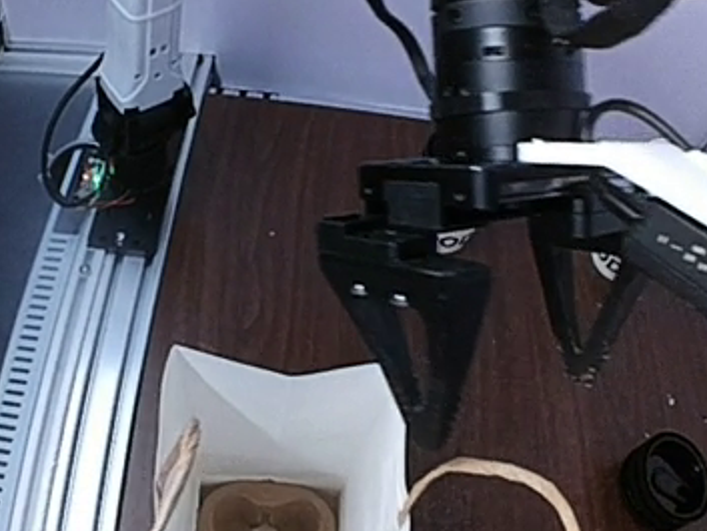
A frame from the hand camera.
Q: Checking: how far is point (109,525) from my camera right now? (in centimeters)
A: Approx. 49.1 centimeters.
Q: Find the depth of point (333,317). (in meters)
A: Approx. 0.642 meters.
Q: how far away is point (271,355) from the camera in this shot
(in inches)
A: Approx. 24.0 inches.
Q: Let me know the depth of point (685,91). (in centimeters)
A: Approx. 84.2 centimeters.
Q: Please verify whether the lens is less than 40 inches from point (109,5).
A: Yes.
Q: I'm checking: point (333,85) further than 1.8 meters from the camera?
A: No.
